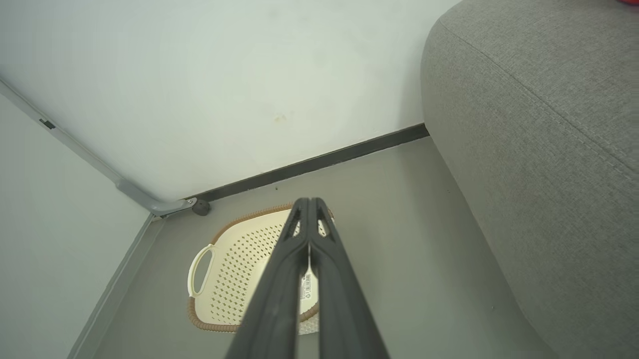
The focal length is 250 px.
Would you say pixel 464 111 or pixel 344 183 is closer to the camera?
pixel 464 111

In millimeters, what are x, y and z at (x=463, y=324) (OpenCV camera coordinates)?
(228, 201, 387)

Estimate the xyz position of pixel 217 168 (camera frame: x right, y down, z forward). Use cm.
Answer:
(-33.6, -10.2, 80.1)

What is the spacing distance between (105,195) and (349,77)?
2.747 ft

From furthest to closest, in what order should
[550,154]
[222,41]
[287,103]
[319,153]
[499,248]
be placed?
1. [319,153]
2. [287,103]
3. [222,41]
4. [499,248]
5. [550,154]

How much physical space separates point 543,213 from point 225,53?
0.62m

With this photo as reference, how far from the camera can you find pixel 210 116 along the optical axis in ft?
2.17

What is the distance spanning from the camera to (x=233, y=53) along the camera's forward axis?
540 millimetres

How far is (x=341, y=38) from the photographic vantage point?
1.665 ft

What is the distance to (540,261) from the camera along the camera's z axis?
0.710ft

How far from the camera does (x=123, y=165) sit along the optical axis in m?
0.81

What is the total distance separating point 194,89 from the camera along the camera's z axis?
606 millimetres

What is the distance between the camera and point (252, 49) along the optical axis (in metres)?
0.53

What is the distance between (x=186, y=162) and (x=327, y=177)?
1.506ft

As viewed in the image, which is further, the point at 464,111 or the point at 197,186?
the point at 197,186

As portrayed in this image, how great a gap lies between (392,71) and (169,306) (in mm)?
833

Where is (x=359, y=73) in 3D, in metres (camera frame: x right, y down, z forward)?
(0.089, -0.290, 0.559)

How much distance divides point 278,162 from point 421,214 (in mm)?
449

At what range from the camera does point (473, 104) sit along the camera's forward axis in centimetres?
29.5

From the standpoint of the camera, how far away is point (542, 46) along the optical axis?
0.734 feet

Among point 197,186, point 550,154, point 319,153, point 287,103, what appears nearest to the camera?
point 550,154

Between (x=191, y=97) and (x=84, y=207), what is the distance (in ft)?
1.58

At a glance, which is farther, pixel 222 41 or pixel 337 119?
pixel 337 119
